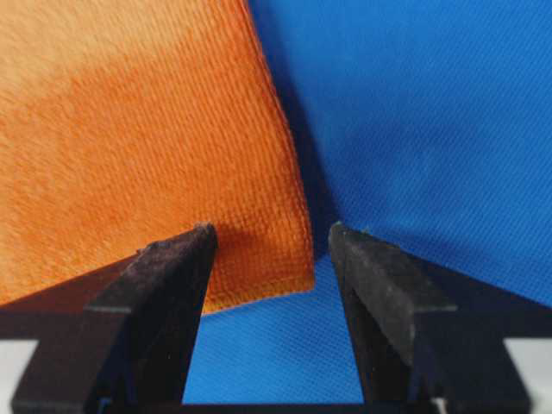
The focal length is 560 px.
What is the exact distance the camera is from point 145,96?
181 millimetres

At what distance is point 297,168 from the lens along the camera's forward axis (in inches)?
6.68

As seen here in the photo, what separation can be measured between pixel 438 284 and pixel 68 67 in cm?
14.2

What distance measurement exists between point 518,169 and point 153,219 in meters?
0.116

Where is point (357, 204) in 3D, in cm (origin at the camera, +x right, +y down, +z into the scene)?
(2.7, -0.3, 17.6)

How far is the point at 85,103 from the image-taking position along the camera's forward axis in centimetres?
18.5

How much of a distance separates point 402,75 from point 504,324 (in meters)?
0.105

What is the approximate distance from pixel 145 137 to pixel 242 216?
0.043 metres

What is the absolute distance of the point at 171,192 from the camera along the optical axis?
0.595 feet

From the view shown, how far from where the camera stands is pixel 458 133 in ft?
0.560

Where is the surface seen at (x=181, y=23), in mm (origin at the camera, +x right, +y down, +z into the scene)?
(-28, -60, 174)

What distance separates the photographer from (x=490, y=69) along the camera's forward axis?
6.64 inches

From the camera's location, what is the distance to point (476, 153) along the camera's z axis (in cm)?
17.0

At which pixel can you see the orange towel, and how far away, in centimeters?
(267, 250), 17.1 centimeters

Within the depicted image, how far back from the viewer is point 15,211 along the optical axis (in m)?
0.190
